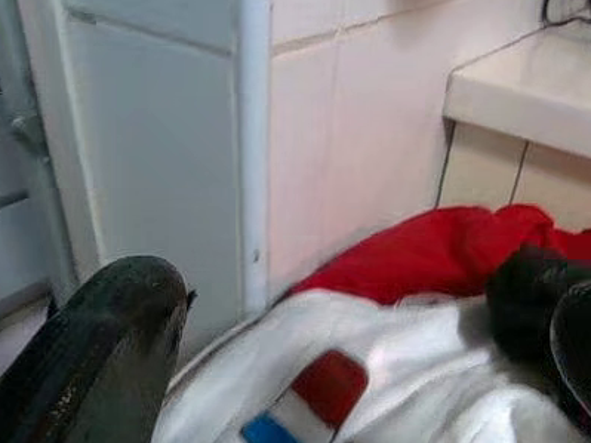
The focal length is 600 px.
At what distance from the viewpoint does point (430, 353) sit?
0.221m

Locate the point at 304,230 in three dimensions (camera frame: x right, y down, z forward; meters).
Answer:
(0.006, 0.005, 0.355)

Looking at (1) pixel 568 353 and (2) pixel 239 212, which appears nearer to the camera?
(1) pixel 568 353

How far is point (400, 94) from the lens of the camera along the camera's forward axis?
1.295 feet

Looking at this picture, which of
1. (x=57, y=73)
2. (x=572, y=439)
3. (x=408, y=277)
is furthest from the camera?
(x=57, y=73)

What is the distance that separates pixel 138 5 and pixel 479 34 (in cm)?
28.3

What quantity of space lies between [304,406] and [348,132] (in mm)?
186

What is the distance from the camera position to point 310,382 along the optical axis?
22.3 cm

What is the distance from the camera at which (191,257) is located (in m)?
0.353

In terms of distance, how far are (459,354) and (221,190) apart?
15.3cm

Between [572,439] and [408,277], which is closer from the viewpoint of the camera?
[572,439]

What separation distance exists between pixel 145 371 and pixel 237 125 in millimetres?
216

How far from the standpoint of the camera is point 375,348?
22.4cm

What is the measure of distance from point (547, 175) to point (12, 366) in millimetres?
444

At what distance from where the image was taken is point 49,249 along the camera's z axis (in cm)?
42.9

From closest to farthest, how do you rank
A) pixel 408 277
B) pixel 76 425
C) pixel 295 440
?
1. pixel 76 425
2. pixel 295 440
3. pixel 408 277

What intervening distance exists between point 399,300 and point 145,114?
0.165 meters

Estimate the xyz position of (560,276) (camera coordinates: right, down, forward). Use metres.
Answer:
(0.090, 0.018, 0.197)

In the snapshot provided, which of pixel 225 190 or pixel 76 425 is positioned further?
pixel 225 190

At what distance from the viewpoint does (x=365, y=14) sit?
0.326 m

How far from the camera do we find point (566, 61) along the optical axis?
49.4cm

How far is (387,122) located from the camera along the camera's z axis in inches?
15.48

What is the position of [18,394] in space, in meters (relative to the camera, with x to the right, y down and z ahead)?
(-0.029, 0.018, 0.063)
